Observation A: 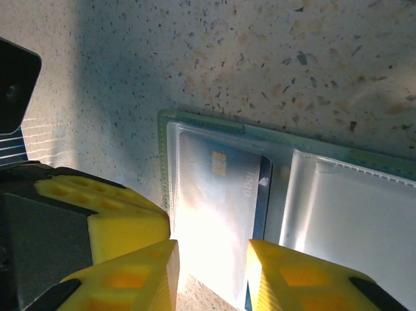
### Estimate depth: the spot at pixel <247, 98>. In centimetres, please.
11.1 cm

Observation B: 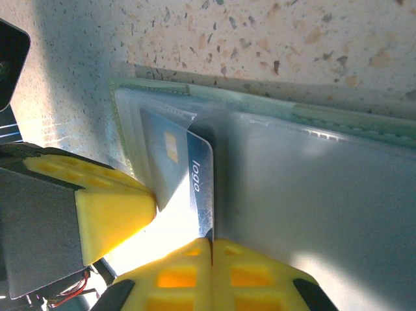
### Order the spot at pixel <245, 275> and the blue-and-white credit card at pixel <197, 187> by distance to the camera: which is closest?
the spot at pixel <245, 275>

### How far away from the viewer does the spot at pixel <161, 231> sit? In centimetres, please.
14.8 cm

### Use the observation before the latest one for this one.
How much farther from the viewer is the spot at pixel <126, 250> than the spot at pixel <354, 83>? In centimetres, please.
3.0 cm

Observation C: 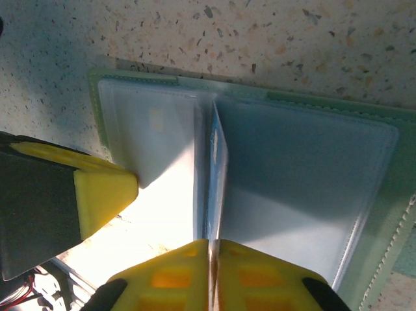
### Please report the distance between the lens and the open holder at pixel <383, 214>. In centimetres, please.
8.9 cm

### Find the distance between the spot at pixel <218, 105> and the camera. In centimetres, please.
11.1 cm

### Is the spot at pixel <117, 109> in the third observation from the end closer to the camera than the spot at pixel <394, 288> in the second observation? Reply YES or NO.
NO

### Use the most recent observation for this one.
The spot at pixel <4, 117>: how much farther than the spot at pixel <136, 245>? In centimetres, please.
4.3 cm

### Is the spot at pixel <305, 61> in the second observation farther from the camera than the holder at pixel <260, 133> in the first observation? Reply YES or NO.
NO

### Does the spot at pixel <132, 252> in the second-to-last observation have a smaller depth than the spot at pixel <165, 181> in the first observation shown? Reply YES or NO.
NO

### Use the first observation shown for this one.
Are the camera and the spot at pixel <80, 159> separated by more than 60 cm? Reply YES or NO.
NO

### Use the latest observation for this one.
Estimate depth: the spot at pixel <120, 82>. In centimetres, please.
13.4 cm

